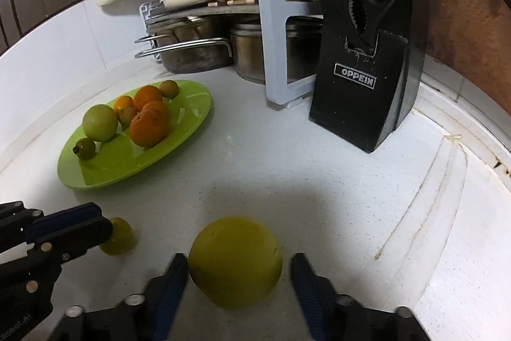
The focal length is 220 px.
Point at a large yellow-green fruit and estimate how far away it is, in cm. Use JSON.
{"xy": [235, 257], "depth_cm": 9.4}
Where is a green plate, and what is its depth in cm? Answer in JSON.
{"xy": [118, 159], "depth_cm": 21.8}
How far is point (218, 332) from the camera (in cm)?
11.4
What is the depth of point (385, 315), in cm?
6.5
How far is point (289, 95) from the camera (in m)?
0.227
